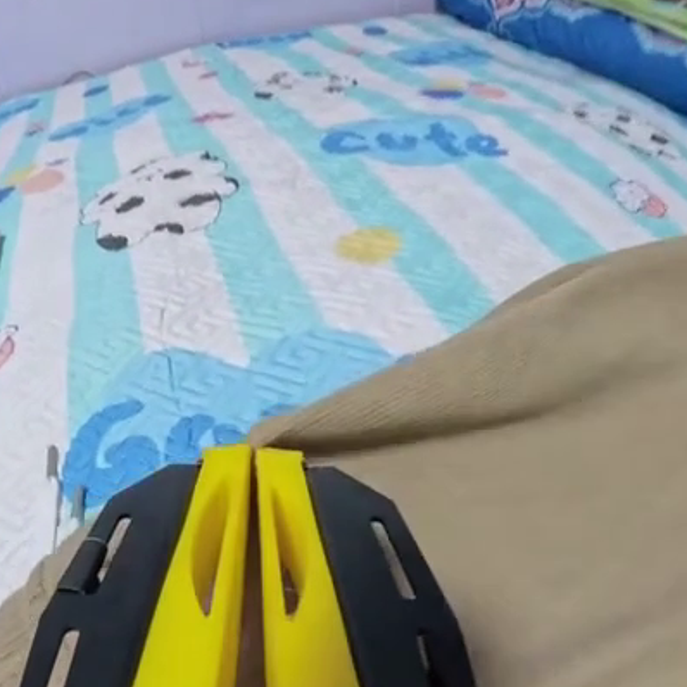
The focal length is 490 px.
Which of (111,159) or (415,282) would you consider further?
(111,159)

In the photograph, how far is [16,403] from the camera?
12.71 inches

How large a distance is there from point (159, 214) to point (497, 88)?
25.95 inches

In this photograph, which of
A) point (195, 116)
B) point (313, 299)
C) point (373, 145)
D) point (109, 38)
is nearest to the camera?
point (313, 299)

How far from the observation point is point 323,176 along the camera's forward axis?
557mm

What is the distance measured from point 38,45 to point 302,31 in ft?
2.340

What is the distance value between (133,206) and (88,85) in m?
0.843

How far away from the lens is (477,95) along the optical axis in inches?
30.89

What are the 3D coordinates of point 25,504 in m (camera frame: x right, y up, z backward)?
(-0.207, -0.099, -0.258)

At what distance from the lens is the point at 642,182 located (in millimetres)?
580

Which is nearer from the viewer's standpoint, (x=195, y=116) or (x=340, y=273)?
(x=340, y=273)

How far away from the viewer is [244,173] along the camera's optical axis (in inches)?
22.47

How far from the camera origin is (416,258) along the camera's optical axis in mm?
443

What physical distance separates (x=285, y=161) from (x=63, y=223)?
0.281 meters

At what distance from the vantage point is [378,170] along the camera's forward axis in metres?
0.568

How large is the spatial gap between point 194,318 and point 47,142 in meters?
0.681

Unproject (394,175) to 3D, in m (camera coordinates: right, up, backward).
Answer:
(0.062, 0.195, -0.557)

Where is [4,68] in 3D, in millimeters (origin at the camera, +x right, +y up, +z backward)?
(-867, 816, -1028)

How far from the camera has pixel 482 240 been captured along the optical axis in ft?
1.529

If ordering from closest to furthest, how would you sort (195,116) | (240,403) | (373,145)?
1. (240,403)
2. (373,145)
3. (195,116)

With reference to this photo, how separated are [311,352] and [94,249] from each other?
284mm

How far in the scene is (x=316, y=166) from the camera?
57.7cm
